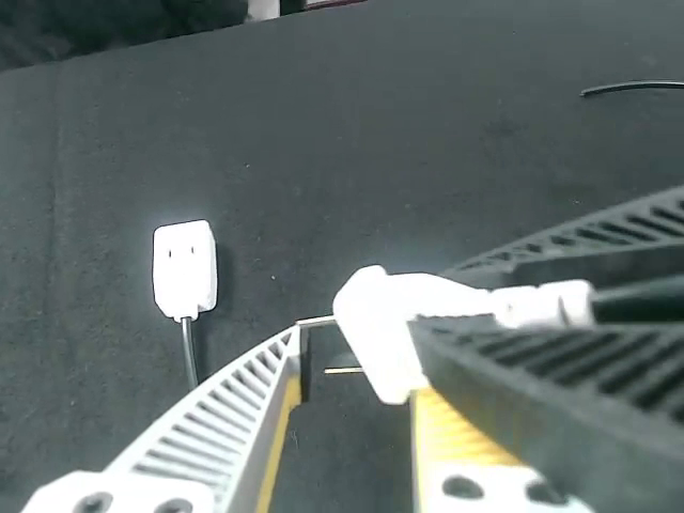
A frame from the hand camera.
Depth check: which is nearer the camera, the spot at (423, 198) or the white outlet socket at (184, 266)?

the white outlet socket at (184, 266)

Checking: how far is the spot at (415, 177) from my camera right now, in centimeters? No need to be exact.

33 cm

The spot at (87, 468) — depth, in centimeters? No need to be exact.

22 cm

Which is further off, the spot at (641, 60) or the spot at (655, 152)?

the spot at (641, 60)

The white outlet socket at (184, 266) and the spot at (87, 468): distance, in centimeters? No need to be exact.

11 cm

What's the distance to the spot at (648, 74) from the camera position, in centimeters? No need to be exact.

39 cm

